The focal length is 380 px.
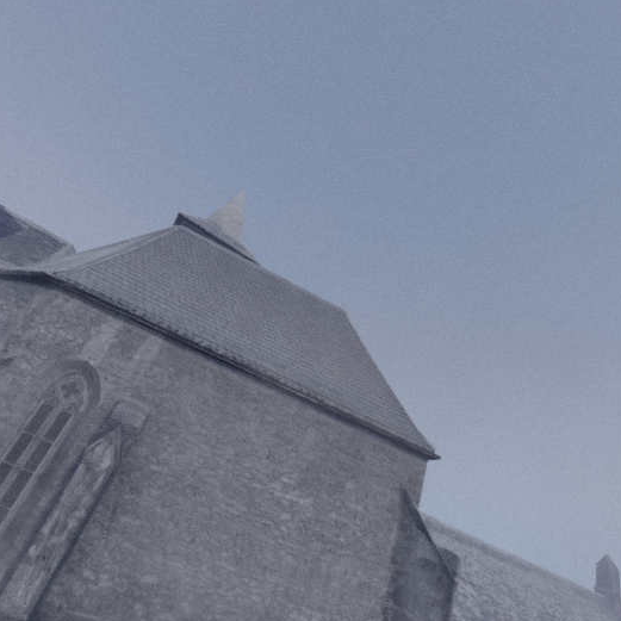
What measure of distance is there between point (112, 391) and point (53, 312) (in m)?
2.13

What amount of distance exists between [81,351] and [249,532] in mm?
5206

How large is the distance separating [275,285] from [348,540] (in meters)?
8.07

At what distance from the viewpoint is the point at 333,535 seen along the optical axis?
8.43 meters

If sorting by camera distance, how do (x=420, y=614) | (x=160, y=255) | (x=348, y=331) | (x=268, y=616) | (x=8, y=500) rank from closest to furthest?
(x=8, y=500) < (x=268, y=616) < (x=420, y=614) < (x=160, y=255) < (x=348, y=331)

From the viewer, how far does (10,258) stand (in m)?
13.7

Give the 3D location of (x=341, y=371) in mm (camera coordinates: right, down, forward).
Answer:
(903, 1774, 11094)

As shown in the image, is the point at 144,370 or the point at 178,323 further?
the point at 178,323

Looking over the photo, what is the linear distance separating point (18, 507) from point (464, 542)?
34258 millimetres

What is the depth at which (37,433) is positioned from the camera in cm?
750

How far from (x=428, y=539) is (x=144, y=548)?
240 inches

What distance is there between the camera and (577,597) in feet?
115

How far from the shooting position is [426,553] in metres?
8.49

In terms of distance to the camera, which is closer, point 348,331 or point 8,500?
point 8,500

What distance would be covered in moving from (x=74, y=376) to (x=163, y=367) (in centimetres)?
180

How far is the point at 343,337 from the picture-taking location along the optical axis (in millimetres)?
12858

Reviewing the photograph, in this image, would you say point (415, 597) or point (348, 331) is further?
point (348, 331)

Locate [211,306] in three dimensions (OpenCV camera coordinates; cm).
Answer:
(-272, -10, 1050)

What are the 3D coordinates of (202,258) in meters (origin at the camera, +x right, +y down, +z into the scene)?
(-3.50, -1.69, 12.38)

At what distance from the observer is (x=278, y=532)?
26.5ft

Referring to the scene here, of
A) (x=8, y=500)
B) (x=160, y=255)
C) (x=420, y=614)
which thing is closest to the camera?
(x=8, y=500)

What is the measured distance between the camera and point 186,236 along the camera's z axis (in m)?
13.0

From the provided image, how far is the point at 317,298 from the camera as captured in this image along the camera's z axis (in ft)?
46.6
